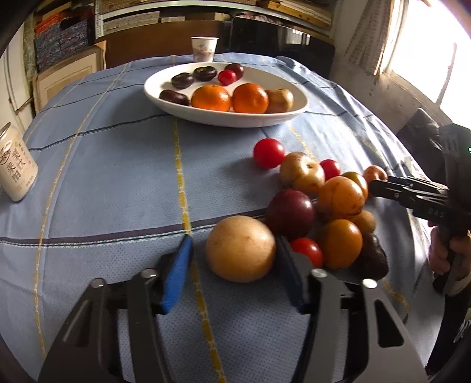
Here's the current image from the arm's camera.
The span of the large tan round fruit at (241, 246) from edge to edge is 4.3 cm.
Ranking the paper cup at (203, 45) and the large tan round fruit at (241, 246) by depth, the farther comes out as the paper cup.
